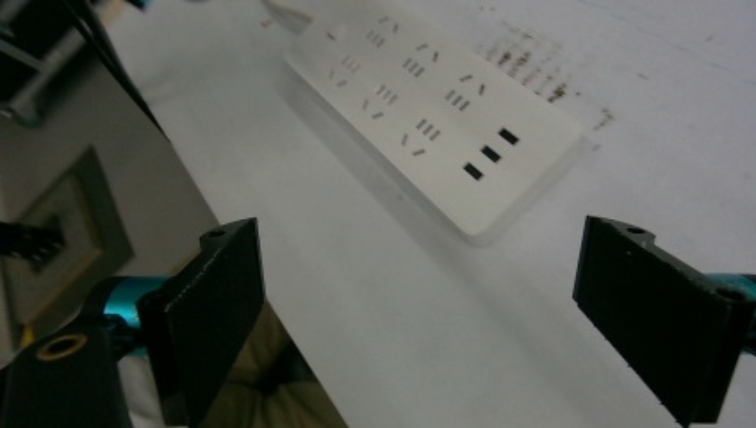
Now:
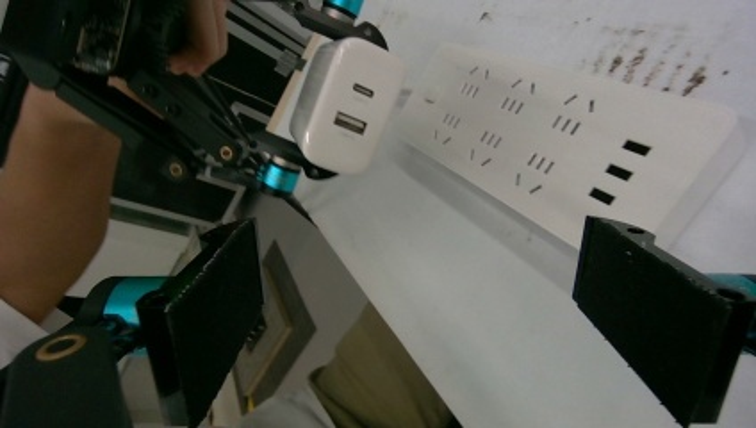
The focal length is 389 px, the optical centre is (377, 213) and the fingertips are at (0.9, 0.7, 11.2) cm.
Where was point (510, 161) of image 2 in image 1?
[401, 120]
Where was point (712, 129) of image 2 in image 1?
[563, 136]
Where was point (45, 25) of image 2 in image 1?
out of view
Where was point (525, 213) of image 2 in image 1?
[405, 172]
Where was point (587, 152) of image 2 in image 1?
[469, 130]
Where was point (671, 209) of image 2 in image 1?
[521, 194]
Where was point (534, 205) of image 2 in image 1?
[414, 167]
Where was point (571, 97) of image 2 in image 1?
[466, 76]
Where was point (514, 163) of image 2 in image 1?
[404, 123]
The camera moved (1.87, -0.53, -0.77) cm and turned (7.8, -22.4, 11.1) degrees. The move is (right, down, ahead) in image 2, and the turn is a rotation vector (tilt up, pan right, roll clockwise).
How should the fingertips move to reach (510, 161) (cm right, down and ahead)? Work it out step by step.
Match in image 1: (401, 120)
Lens distortion: small
With the camera's turn undone = (401, 120) rotated by (-7.8, 22.4, -11.1) degrees = (547, 150)
Parallax in x = 547 - 510 = 37 px
Pixels from centre = 547 - 377 = 170 px
Depth = (focal length × move right - pixels from centre × move ahead) / parallax = (389 × 1.87 - 170 × (-0.77)) / 37 = (727.43 - (-130.9)) / 37 = 858.33 / 37 = 23.2 cm
Right of the camera = (x - centre x) × depth / focal length = (510 - 377) × 23.2 / 389 = 7.9 cm
Down from the camera = (y - centre y) × depth / focal length = (161 - 213) × 23.2 / 389 = -3.1 cm
From the fingertips = (right, down, depth) - fingertips = (7.9, -3.1, 23.2) - (0.9, 0.7, 11.2) = (7.0, -3.8, 12.0) cm
Between the fingers? no
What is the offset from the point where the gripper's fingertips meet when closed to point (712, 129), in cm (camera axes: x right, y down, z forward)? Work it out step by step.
Match in image 1: (563, 136)
Lens distortion: small
With the camera's turn undone = (563, 136) rotated by (-7.8, 22.4, -11.1) degrees = (775, 112)
Parallax in x = 775 - 712 = 63 px
Pixels from centre = 775 - 377 = 398 px
Depth = (focal length × move right - pixels from centre × move ahead) / parallax = (389 × 1.87 - 398 × (-0.77)) / 63 = (727.43 - (-306.46)) / 63 = 1033.89 / 63 = 16.4 cm
Right of the camera ≈ 14.3 cm
Down from the camera ≈ -3.6 cm
From the fingertips = (right, down, depth) - fingertips = (14.3, -3.6, 16.4) - (0.9, 0.7, 11.2) = (13.4, -4.3, 5.2) cm
Between the fingers? no
